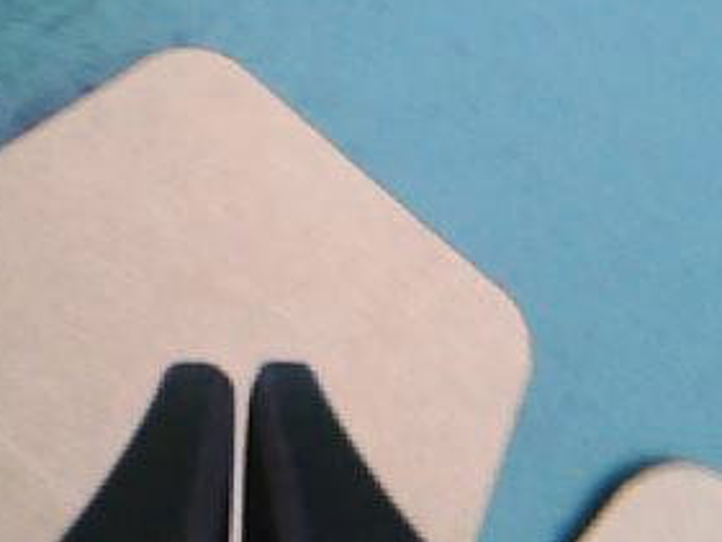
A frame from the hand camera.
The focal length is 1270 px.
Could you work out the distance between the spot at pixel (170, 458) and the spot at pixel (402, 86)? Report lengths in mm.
About 227 millimetres.

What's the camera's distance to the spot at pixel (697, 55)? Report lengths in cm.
About 33.9 centimetres.

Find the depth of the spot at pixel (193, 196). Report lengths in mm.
About 301 millimetres.

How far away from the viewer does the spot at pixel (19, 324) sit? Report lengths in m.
About 0.290 metres.

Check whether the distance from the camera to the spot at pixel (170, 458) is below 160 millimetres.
Yes.

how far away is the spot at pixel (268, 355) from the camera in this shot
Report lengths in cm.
About 30.7 centimetres.

